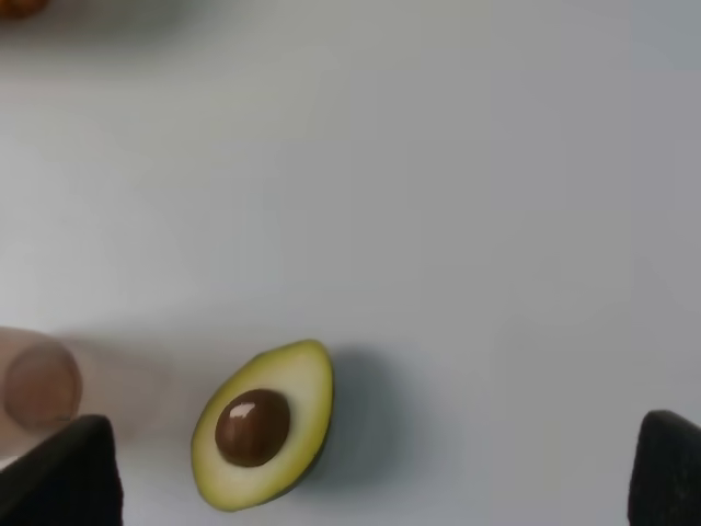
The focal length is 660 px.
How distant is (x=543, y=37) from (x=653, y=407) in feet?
0.682

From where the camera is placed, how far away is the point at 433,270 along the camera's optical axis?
0.355 meters

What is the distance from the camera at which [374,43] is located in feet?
1.235

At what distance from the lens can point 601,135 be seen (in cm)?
36.3

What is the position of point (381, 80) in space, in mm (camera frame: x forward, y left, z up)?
(373, -19, 105)

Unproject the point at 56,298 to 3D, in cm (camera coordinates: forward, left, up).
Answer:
(36.1, 15.8, -1.7)

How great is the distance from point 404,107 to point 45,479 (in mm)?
310

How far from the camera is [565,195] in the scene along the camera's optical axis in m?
0.359

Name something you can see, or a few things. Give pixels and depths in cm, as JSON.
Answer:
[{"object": "translucent brownish cup", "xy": [37, 384], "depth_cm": 30.2}]

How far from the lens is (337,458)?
344 mm

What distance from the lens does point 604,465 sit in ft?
1.110

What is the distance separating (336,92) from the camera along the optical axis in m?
0.373

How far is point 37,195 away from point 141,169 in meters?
0.059

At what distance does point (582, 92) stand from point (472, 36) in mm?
68

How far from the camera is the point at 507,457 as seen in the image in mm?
341
